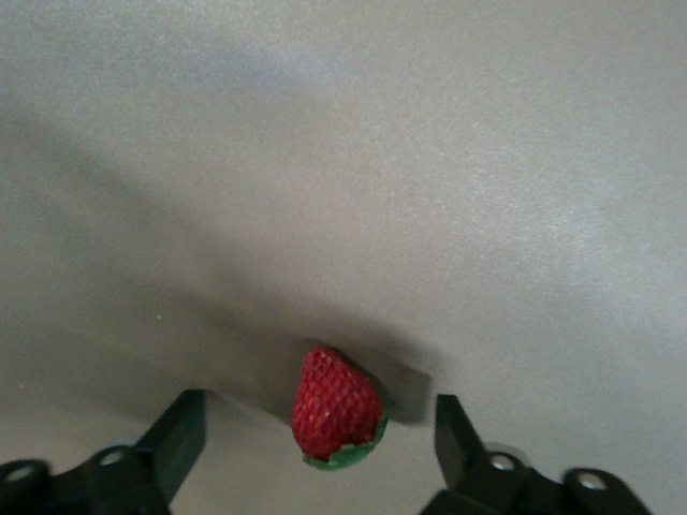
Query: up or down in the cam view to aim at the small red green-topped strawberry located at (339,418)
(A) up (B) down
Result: A
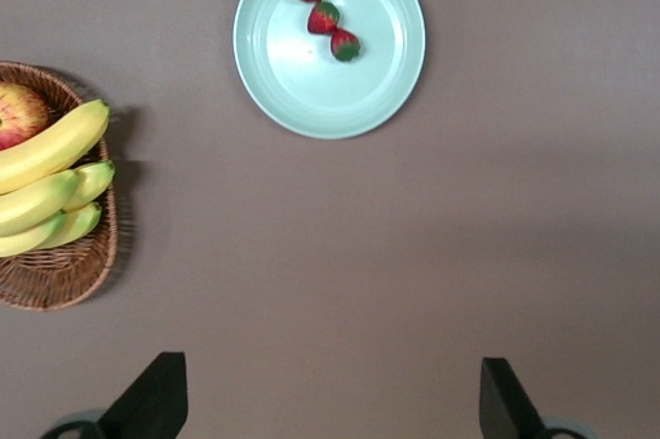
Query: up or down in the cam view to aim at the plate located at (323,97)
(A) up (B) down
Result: A
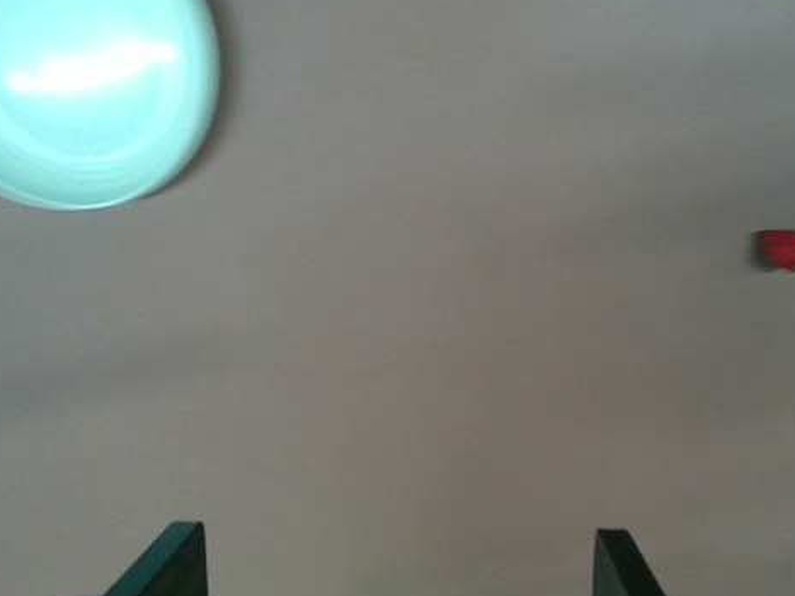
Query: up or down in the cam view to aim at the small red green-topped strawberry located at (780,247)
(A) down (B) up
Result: B
